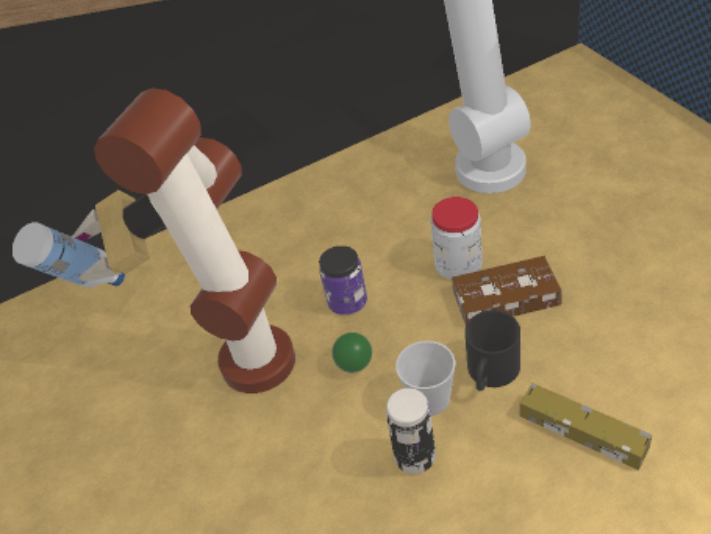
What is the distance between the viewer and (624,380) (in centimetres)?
132.3

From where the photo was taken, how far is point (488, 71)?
1526 millimetres

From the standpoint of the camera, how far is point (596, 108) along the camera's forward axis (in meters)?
1.82

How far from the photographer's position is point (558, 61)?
196.1 centimetres

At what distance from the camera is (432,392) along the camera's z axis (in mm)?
1268

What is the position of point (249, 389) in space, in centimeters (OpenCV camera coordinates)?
(-17.2, 20.0, 139.9)

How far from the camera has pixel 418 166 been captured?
1760 mm

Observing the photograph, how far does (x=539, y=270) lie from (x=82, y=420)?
31.76 inches

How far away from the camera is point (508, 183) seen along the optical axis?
1.65 metres

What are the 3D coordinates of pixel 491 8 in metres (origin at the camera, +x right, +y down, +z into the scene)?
(0.242, -0.462, 1.480)

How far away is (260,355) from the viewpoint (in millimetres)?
1384

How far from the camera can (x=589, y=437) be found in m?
1.23

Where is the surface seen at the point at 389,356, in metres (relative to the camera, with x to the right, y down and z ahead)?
(0.059, 0.151, 1.423)

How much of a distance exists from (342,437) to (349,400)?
0.07 m
